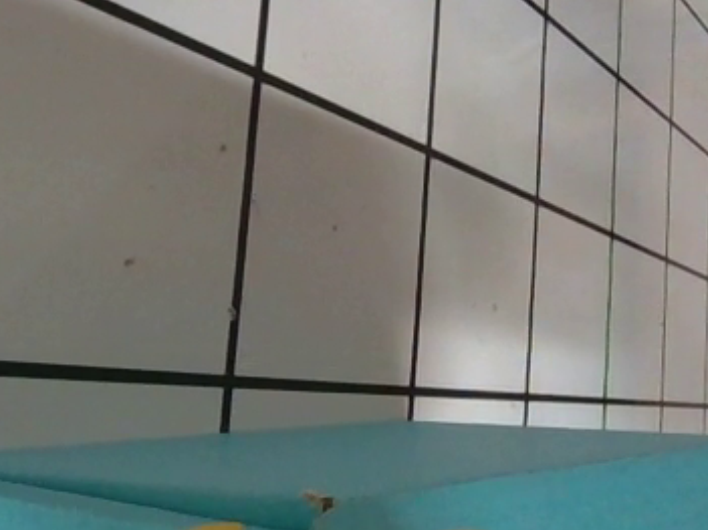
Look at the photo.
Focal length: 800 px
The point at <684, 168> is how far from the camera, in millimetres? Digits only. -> 603
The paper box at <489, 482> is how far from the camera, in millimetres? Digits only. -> 118
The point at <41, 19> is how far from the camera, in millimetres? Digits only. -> 202
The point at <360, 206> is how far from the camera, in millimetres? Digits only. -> 301
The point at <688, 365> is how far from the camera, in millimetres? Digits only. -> 604
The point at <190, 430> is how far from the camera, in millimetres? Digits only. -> 236
